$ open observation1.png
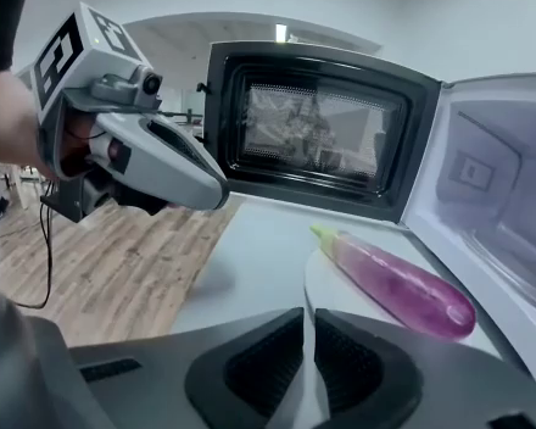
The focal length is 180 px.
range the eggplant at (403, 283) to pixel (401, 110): 10 inches.
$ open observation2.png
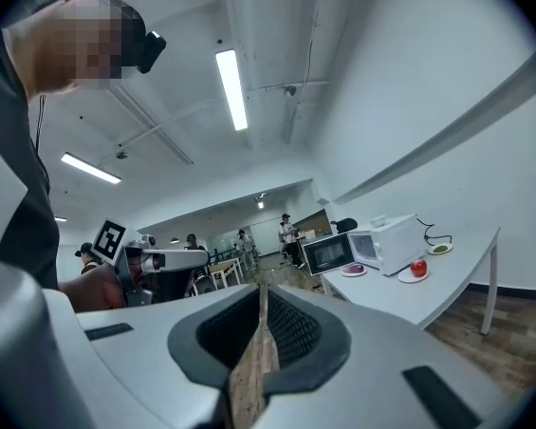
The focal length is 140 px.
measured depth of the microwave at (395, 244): 24 inches.
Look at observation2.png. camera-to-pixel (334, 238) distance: 41 inches.
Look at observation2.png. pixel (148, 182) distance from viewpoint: 129 inches.
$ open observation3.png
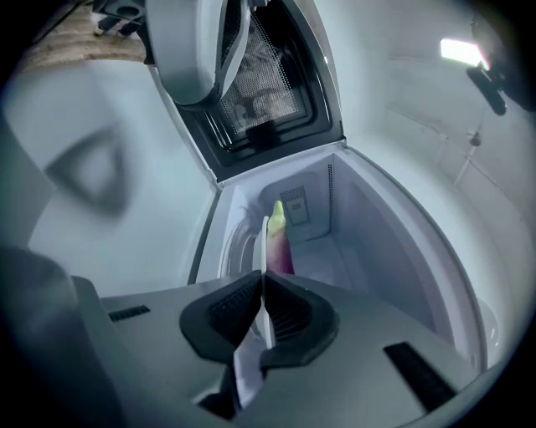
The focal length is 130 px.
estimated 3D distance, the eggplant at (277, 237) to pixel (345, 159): 6 inches.
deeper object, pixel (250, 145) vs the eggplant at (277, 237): Pixel (250, 145).
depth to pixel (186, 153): 7 inches.
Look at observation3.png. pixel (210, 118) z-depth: 7 inches.
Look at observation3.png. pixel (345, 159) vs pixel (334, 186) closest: Pixel (345, 159).
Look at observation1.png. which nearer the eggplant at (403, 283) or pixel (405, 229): The eggplant at (403, 283).
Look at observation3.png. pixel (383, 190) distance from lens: 4 inches.
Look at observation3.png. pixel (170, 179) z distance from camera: 6 inches.
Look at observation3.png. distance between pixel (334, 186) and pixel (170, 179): 11 inches.
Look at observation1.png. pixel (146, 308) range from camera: 38 inches.
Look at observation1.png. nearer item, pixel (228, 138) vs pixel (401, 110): Pixel (401, 110).
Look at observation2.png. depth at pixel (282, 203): 201 inches.
